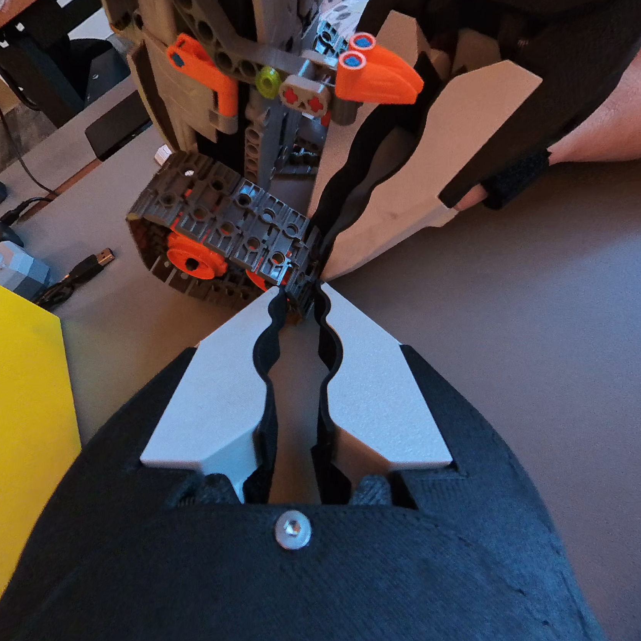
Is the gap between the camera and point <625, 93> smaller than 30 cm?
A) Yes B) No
A) Yes
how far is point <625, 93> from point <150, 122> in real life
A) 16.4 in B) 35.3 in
A) 16.4 in
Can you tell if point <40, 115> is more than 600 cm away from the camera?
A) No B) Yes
A) No
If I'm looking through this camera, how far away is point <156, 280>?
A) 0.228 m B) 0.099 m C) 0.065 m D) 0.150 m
A) 0.228 m
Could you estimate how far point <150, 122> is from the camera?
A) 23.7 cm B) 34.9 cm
B) 34.9 cm
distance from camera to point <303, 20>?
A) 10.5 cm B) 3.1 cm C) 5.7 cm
A) 10.5 cm
